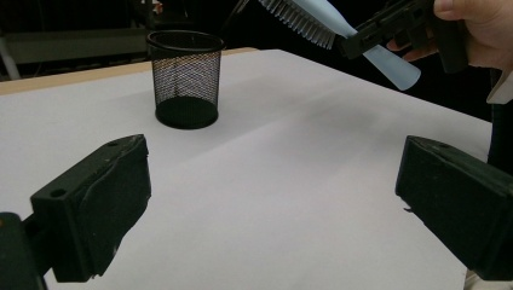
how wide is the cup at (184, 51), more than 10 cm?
No.

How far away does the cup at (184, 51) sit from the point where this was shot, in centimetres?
27.0

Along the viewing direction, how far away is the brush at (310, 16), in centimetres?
29.2

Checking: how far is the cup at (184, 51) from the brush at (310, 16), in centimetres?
14.4

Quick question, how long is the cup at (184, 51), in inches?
5.0

